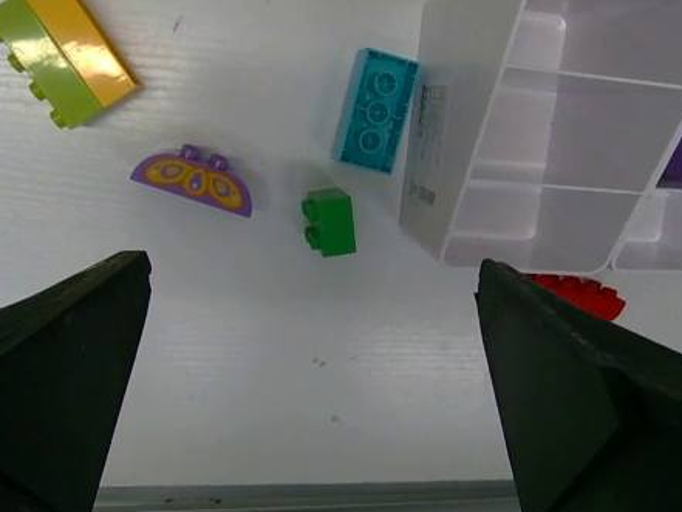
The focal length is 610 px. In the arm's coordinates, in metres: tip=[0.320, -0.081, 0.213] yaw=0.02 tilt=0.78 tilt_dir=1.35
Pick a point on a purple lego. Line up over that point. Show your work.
Purple lego: at (198, 180)
Spot straight below the gripper: (249, 191)
Gap right in the picture: about -0.025 m
Gap up in the picture: about 0.006 m
Picture right, in the arm's axes = (cos(yaw), sin(yaw)) = (cos(0.02), sin(0.02)) = (1.000, 0.020)
Picture up, in the arm's axes = (-sin(yaw), cos(yaw)) = (-0.020, 1.000)
Move = gap right * picture right + gap up * picture up = -0.025 * (1.000, 0.020) + 0.006 * (-0.020, 1.000) = (-0.025, 0.005) m
Target = tip + move = (0.320, -0.081) + (-0.025, 0.005) = (0.295, -0.076) m
Length of the move = sqrt((-0.025)^2 + 0.005^2) = 0.025 m
Lined up before moving (within 0.02 m)? 0.025 >= 0.02, so no
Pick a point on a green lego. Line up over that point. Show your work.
Green lego: at (328, 234)
Spot straight below the gripper: (249, 191)
Gap right in the picture: about 0.043 m
Gap up in the picture: about -0.024 m
Picture right, in the arm's axes = (cos(yaw), sin(yaw)) = (cos(0.02), sin(0.02)) = (1.000, 0.020)
Picture up, in the arm's axes = (-sin(yaw), cos(yaw)) = (-0.020, 1.000)
Move = gap right * picture right + gap up * picture up = 0.043 * (1.000, 0.020) + (-0.024) * (-0.020, 1.000) = (0.043, -0.023) m
Target = tip + move = (0.320, -0.081) + (0.043, -0.023) = (0.363, -0.104) m
Length of the move = sqrt(0.043^2 + (-0.023)^2) = 0.049 m
Lined up before moving (within 0.02 m)? 0.049 >= 0.02, so no
